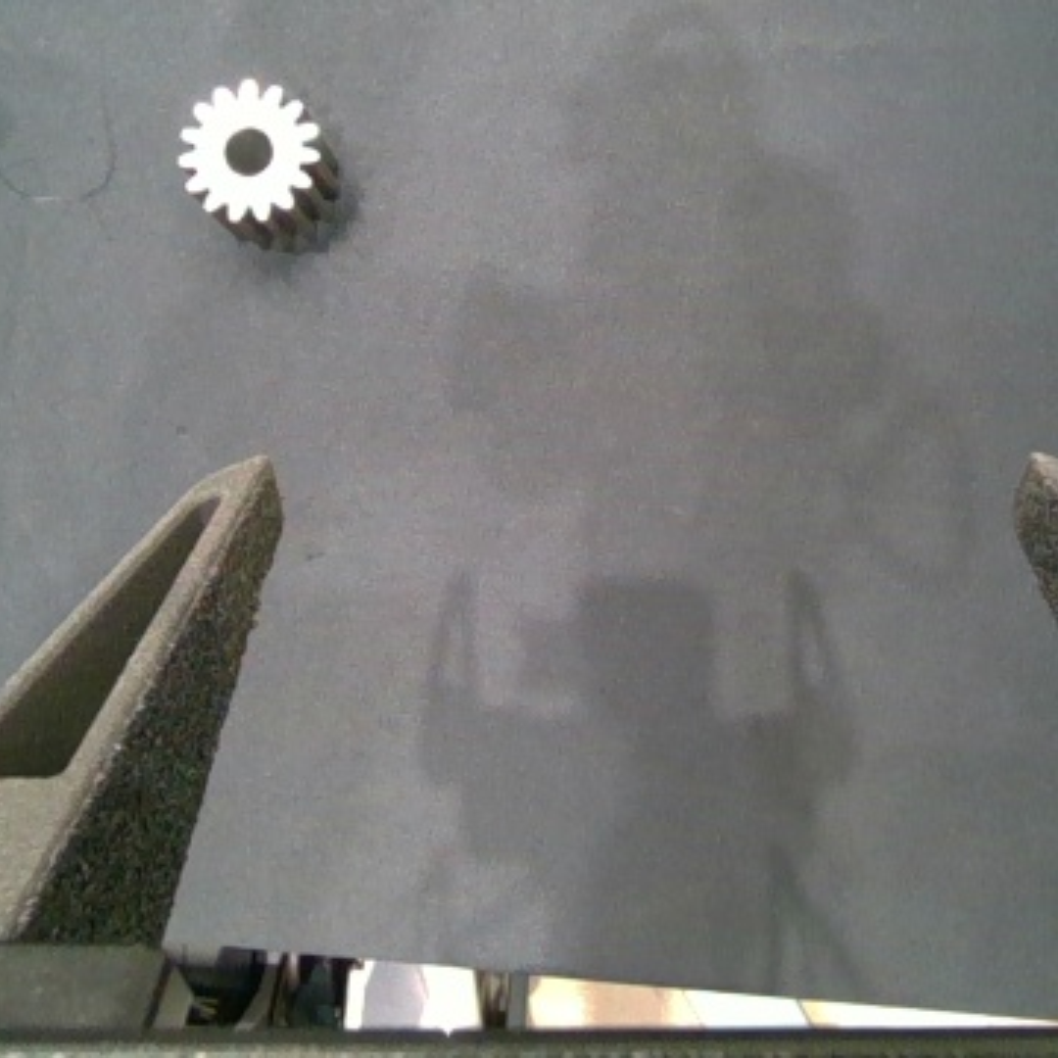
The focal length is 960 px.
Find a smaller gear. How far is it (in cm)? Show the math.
Location: (263, 171)
Opposite edges: (218, 215), (304, 108)
Span in the image = √((304 - 218)² + (215 - 108)²) = 137 px
Actual span ≈ 4.1 cm
Depth = focal length · actual span / span in the image = 960 · 4.1 / 137 = 28.7 cm
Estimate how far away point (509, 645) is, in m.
0.297
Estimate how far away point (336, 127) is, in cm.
30.6
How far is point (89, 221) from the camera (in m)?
0.307
